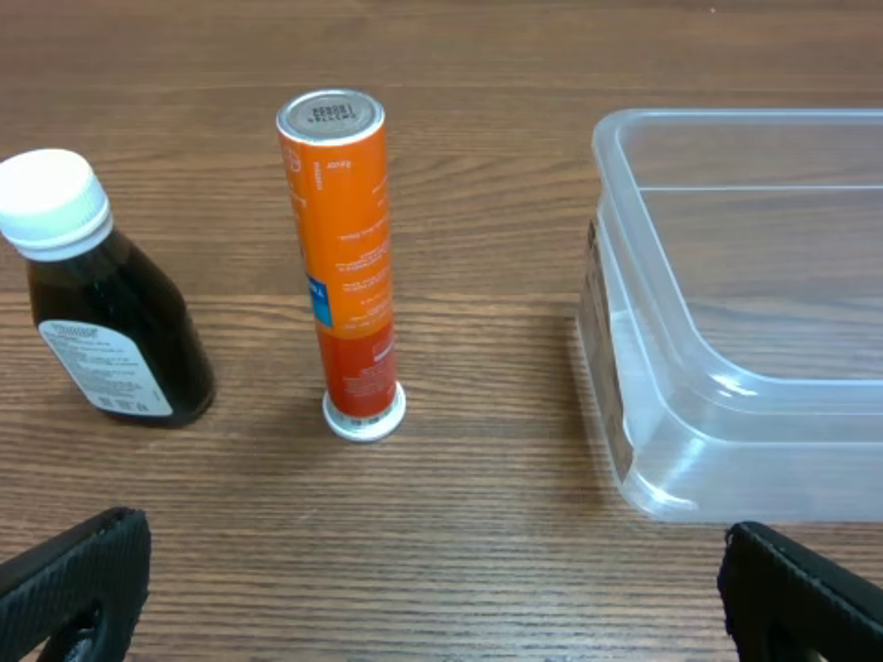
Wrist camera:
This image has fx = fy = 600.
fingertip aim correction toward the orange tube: 25 mm to the left; 16 mm up
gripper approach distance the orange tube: 91 mm
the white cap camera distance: 167 mm
